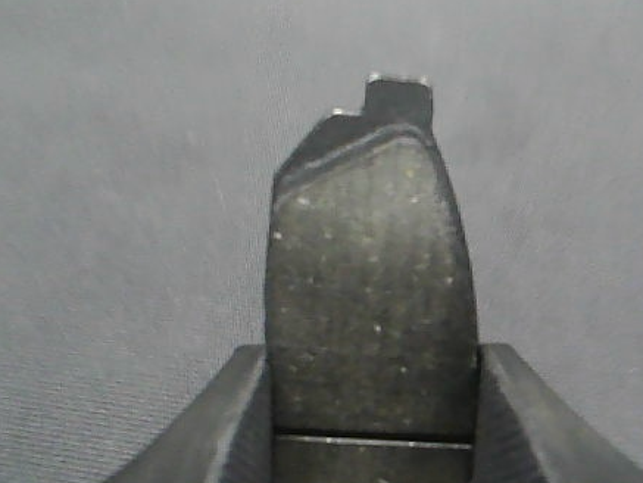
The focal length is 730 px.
Operator: Where along the depth axis is the surface at (56, 93), counting from the camera? (Unit: cm)
Robot: 43.1
Operator: From the camera's point of view, is the surface at (551, 78) more than 20 cm away? Answer yes or no.
Robot: Yes.
Operator: Compare the depth of the surface at (395, 94) and the surface at (586, 178). Which is farther?
Robot: surface at (586, 178)
Operator: What's the z-distance of the surface at (75, 142) from the camera? (Unit: cm)
Robot: 41.2
Operator: Tell me the distance from the viewpoint to the surface at (112, 150). (Unit: cm)
Robot: 40.8
Operator: Say the depth of the surface at (231, 174). (Unit: cm)
Robot: 39.6
